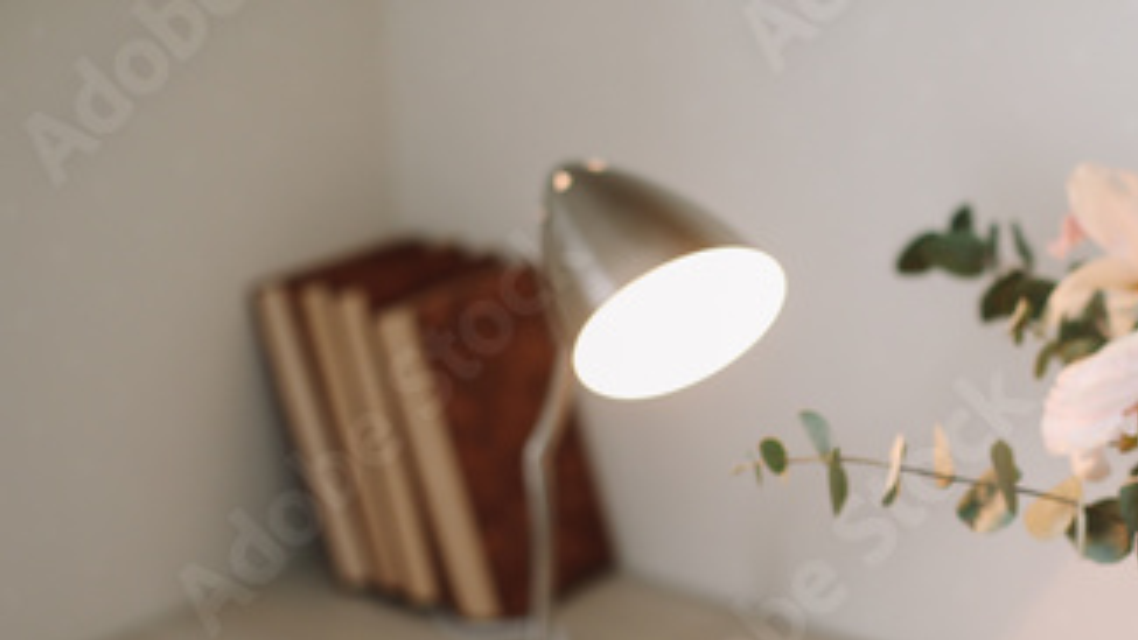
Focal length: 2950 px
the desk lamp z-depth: 1.2 m.
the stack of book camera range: 1.5 m.
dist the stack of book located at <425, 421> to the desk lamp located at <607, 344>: 0.3 m.
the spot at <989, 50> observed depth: 1.4 m.
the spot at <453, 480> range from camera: 1.5 m.
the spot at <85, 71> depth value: 1.4 m.
